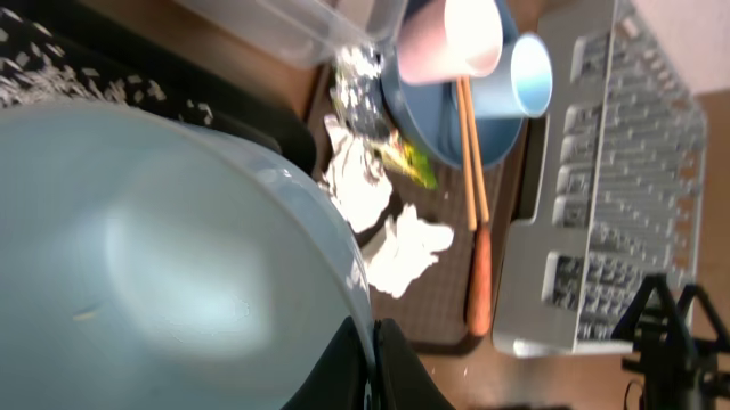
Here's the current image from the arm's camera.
The 3D distance between pixel (583, 97) and pixel (201, 336) comes to 0.503 metres.
The distance from the camera to pixel (581, 213) is 0.437 metres.
In camera coordinates, pixel (538, 237) has a depth of 0.464 metres.
The depth of pixel (583, 97) exceeds that of pixel (660, 311) by 0.102 metres.
Pixel (380, 128) is at a depth of 0.339 metres.
